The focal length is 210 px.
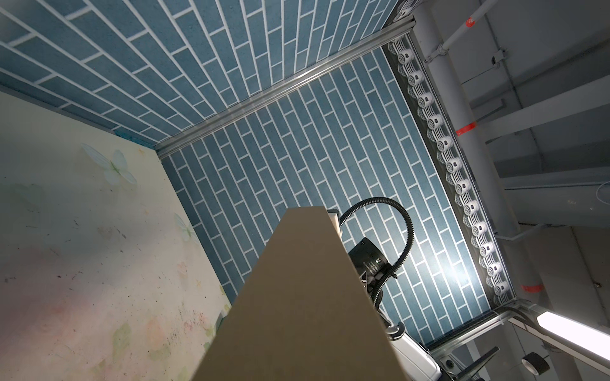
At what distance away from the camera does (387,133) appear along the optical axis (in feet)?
2.52

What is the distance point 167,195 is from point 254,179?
0.27 m

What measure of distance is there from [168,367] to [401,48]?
1.07 metres

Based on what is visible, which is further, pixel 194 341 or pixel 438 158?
pixel 438 158

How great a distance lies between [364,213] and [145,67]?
27.58 inches

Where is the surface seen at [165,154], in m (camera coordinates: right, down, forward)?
(-0.441, -0.168, 0.719)

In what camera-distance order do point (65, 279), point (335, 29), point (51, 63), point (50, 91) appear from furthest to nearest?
point (335, 29) → point (50, 91) → point (51, 63) → point (65, 279)

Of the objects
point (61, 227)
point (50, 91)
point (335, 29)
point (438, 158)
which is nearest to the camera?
point (61, 227)

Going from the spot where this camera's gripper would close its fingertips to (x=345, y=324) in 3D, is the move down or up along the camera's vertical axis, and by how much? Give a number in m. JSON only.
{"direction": "up", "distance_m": 0.029}

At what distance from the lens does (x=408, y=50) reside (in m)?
0.77

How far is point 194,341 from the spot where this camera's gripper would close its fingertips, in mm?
470

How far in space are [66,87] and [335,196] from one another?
68.6 centimetres

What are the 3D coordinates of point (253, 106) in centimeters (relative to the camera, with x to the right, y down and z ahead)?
(-14.7, -32.1, 72.5)

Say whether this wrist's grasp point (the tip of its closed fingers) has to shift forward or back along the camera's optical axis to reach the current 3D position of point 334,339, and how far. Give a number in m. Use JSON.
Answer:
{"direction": "back", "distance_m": 0.053}

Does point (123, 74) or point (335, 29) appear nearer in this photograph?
point (123, 74)

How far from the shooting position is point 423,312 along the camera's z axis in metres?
0.78

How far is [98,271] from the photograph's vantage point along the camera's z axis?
0.32 metres

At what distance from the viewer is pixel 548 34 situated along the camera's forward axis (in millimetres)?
1713

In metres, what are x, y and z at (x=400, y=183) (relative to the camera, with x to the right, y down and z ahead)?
(0.373, -0.083, 0.772)

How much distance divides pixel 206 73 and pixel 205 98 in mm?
99

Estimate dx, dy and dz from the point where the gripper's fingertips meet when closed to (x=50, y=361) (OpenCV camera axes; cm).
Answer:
(-26.4, 10.2, 13.3)

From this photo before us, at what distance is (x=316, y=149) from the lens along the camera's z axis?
754 mm

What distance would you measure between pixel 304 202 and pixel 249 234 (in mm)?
220

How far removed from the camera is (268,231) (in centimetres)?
75.8

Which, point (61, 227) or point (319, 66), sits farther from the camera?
point (319, 66)

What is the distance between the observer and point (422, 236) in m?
0.78

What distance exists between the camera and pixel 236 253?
29.75 inches
